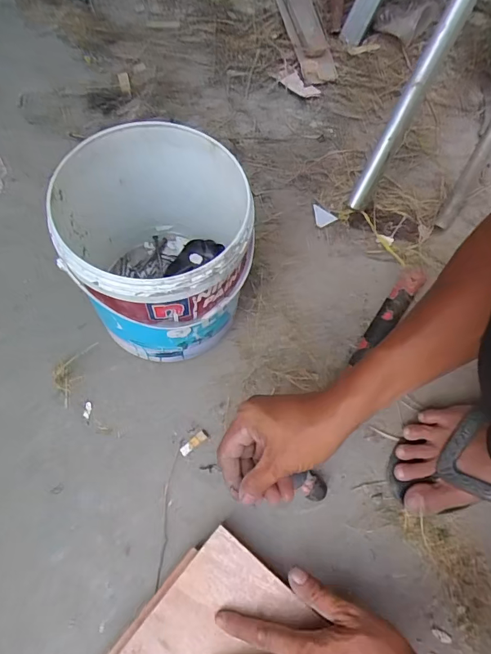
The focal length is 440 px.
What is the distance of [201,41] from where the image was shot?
68.3 cm

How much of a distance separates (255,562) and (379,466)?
0.174m

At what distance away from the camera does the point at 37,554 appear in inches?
17.77

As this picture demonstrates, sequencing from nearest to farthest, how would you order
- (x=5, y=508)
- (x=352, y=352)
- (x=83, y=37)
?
(x=5, y=508) → (x=352, y=352) → (x=83, y=37)

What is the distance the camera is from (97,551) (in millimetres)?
458

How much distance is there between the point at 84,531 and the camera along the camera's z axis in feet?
1.515

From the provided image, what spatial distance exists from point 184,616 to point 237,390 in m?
0.227

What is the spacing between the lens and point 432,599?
17.75 inches

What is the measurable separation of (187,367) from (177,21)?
563mm

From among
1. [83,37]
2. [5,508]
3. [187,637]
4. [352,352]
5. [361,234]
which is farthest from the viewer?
[83,37]

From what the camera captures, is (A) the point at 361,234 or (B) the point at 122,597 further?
(A) the point at 361,234

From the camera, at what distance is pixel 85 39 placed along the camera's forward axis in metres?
0.652

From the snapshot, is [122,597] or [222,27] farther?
[222,27]

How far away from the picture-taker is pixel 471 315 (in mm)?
343

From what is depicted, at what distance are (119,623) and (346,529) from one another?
248 millimetres

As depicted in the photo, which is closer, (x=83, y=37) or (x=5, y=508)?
(x=5, y=508)

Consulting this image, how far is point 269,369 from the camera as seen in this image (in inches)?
20.63

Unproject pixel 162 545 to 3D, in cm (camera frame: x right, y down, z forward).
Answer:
(-8.7, 22.9, 46.1)

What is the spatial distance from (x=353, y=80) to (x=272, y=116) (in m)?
0.157

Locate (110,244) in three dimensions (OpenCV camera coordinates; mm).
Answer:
(-158, -97, 514)

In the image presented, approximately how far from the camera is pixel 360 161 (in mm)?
624

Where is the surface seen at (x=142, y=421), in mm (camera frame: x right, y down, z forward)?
(-116, 107, 495)

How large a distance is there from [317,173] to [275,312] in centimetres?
22.0
